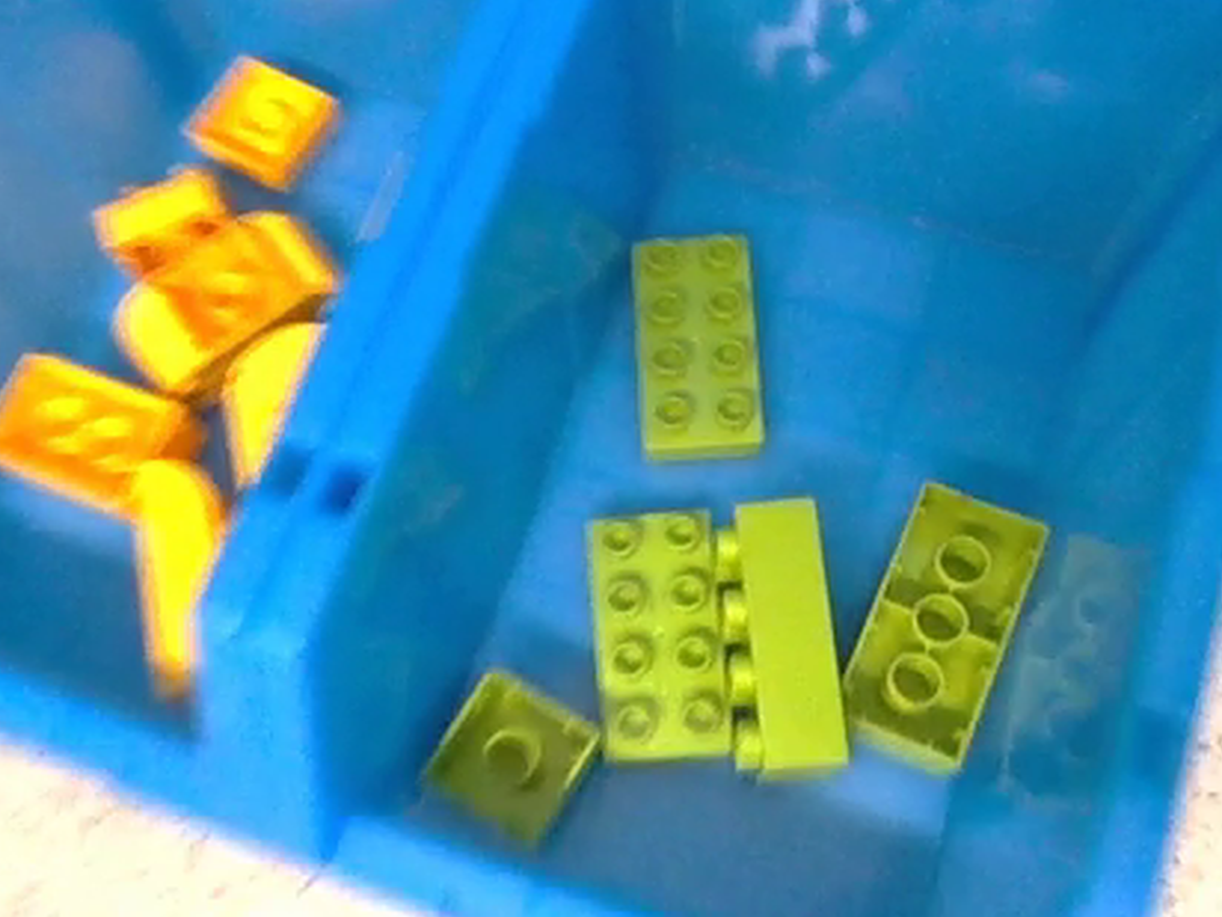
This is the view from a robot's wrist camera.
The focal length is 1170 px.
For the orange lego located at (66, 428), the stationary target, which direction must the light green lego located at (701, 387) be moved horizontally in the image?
Left
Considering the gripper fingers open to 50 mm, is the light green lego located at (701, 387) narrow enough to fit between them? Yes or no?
Yes
